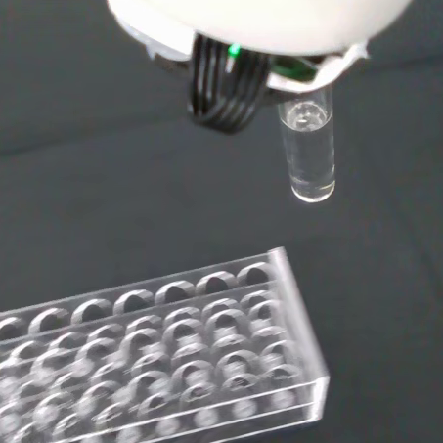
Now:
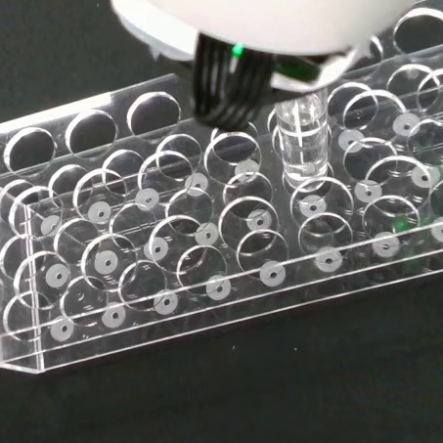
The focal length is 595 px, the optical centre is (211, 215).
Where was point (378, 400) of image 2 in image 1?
out of view
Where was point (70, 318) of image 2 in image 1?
out of view
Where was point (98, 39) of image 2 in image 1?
out of view
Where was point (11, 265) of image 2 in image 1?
out of view
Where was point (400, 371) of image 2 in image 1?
out of view
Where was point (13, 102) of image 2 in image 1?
out of view
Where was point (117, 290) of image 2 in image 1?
out of view
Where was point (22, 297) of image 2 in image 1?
out of view
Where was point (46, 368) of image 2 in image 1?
out of view
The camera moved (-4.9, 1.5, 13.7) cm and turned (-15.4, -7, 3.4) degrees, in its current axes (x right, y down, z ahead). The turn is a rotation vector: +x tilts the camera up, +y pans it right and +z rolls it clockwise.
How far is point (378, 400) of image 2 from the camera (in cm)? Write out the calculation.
Same point in image 1: out of view, so can't triangulate
Estimated depth ≈ 23.2 cm
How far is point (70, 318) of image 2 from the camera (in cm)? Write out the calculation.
Same point in image 1: out of view, so can't triangulate
Estimated depth ≈ 26.4 cm
